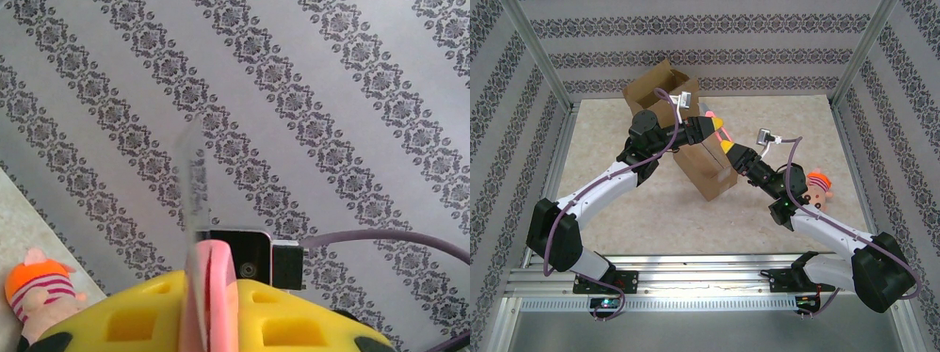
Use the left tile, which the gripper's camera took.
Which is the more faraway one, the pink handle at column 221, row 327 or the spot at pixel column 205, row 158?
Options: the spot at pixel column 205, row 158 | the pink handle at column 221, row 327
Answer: the spot at pixel column 205, row 158
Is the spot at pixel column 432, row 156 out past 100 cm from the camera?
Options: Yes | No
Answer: No
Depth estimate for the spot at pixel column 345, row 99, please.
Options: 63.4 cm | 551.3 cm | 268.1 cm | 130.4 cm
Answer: 63.4 cm
